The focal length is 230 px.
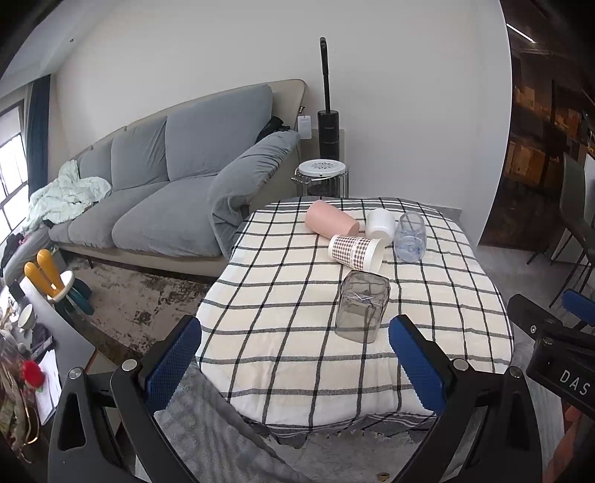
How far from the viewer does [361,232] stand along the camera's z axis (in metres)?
0.500

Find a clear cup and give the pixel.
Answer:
(410, 237)

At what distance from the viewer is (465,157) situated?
1116mm

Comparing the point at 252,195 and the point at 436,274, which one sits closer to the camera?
the point at 436,274

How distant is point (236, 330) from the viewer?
0.337 m

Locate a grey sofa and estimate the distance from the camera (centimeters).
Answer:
(167, 186), 119.0 centimeters

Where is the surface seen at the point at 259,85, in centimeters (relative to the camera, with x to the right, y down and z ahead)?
(-19.3, -91.6, 100.1)

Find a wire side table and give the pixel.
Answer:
[322,178]

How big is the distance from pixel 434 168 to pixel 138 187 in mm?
2026

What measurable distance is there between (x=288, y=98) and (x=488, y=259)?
1515 millimetres

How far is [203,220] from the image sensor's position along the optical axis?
0.765 m

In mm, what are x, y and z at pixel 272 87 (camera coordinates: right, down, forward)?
(-131, -946, 1058)

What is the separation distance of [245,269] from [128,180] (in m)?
1.581

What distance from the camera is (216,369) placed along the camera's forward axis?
28.3cm

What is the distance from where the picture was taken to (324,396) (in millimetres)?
247

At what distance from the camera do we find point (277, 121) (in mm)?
1045

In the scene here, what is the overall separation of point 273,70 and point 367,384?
5.001 feet

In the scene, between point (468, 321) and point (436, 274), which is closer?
point (468, 321)

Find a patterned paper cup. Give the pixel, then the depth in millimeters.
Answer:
[356, 252], 387 millimeters

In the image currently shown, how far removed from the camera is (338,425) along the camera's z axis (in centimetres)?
23.2

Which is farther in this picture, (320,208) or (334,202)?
(334,202)

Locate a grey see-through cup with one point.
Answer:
[362, 307]

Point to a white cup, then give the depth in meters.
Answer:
(380,224), 0.440 meters
